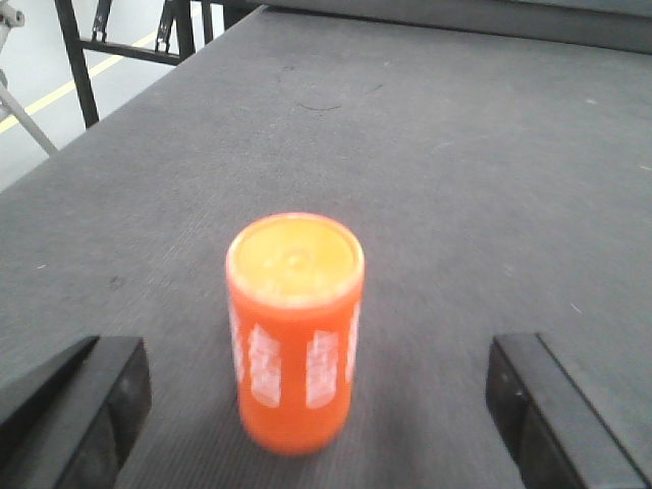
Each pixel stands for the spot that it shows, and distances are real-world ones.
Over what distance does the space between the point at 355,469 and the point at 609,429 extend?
4.25 inches

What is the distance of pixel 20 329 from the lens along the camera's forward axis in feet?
0.699

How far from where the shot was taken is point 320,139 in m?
0.361

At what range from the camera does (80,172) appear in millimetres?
310

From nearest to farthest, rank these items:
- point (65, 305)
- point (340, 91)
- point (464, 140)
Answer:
point (65, 305) → point (464, 140) → point (340, 91)

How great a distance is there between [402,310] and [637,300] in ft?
0.390

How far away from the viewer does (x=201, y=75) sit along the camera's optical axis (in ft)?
1.433

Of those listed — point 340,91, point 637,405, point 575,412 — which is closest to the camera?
point 575,412

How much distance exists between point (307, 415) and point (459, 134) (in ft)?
0.895

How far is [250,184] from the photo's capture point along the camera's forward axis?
0.309m

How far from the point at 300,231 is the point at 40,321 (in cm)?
11.8

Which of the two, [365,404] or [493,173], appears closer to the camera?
[365,404]

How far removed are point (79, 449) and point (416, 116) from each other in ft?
1.179

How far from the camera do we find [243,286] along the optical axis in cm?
13.9

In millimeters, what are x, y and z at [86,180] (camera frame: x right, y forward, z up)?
(-136, 303, 25)

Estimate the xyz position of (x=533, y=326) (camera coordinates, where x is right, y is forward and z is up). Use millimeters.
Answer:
(100, 233, -48)

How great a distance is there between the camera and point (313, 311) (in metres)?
0.148

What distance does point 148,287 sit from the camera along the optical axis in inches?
9.27

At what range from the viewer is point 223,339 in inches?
8.29

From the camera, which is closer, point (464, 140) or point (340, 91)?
point (464, 140)

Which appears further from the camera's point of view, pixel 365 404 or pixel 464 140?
pixel 464 140

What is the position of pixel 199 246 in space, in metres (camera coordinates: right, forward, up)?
(-0.060, 0.262, -0.012)

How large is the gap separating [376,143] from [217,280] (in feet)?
0.568
